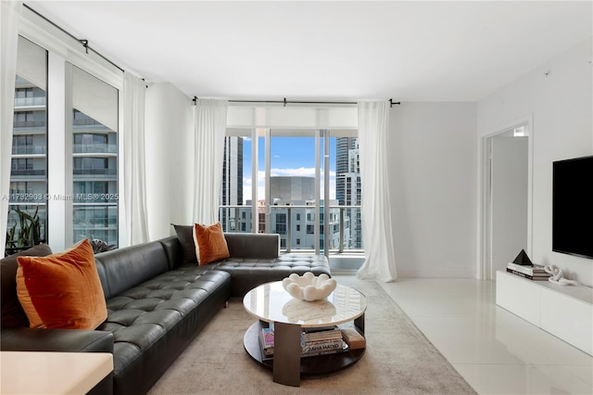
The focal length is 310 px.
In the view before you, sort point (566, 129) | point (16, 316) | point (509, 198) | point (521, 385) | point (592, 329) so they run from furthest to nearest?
point (509, 198), point (566, 129), point (592, 329), point (521, 385), point (16, 316)

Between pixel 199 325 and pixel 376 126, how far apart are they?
11.6 feet

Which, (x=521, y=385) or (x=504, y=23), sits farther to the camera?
(x=504, y=23)

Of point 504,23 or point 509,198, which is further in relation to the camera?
point 509,198

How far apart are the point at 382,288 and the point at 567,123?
262 cm

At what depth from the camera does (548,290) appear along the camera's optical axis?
2.74m

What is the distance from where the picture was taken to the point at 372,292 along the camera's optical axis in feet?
12.7

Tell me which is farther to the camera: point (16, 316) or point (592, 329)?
point (592, 329)

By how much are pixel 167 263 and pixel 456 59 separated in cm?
372

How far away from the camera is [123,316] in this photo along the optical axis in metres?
1.95

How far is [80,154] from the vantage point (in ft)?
10.3

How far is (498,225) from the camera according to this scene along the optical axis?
4.46m

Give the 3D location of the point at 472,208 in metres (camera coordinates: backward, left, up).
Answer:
(-4.67, -2.62, -0.16)

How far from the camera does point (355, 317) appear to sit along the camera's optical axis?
6.64 feet

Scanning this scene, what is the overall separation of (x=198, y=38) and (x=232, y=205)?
8.81ft

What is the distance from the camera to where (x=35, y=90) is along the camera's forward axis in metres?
2.67

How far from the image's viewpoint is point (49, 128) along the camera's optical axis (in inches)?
110

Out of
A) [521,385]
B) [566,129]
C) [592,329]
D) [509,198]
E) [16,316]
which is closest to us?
[16,316]

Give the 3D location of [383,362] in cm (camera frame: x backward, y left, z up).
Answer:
(-220, -61, -115)

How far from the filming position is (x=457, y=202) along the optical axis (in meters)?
4.68

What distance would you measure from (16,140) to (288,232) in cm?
358

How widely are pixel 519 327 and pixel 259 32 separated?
3.54 metres

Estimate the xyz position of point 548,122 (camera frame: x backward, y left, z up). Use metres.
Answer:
(-3.24, -2.61, 0.77)
